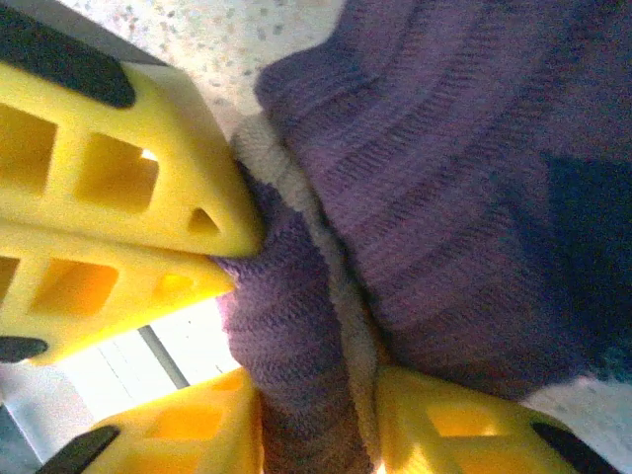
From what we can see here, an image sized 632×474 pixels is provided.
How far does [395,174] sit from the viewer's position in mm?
71

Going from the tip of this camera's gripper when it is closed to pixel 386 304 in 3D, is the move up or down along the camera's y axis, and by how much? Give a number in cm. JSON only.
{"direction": "up", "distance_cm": 2.2}

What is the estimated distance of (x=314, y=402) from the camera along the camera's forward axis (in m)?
0.075

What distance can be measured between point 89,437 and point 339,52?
0.083 m

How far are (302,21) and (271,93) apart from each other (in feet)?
0.063

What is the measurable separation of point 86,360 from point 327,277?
25.8 cm

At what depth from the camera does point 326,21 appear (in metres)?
0.080

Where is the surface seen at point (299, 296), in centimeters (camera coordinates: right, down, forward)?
(-0.3, 1.0, 7.2)

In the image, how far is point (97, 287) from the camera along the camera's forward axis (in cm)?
6.6

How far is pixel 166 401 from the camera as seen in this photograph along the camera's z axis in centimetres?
7.2

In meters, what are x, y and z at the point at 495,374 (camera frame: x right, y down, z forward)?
(0.034, 0.026, 0.073)

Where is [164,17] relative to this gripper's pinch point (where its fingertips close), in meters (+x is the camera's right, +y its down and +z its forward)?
(-0.044, -0.097, 0.014)

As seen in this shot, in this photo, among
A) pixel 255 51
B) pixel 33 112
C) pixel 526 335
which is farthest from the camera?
pixel 255 51

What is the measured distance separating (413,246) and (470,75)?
0.100 feet

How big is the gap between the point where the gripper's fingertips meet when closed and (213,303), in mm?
65

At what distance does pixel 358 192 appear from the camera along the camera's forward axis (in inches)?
2.91

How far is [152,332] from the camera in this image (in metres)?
0.190

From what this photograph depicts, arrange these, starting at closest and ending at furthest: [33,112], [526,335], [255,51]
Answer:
[33,112], [526,335], [255,51]

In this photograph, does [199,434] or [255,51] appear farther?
[255,51]

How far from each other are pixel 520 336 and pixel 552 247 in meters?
0.017

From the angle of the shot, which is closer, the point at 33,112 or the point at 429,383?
the point at 33,112

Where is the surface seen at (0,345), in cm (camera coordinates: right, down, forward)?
(-4.9, 1.6, 5.9)

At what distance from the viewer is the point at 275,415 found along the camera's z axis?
3.05 inches

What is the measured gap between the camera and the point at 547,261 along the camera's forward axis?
0.063 meters

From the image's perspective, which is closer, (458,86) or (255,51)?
(458,86)

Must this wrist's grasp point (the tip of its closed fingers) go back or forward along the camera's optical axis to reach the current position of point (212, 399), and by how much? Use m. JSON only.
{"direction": "back", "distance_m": 0.020}

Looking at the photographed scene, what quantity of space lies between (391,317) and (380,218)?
21 millimetres
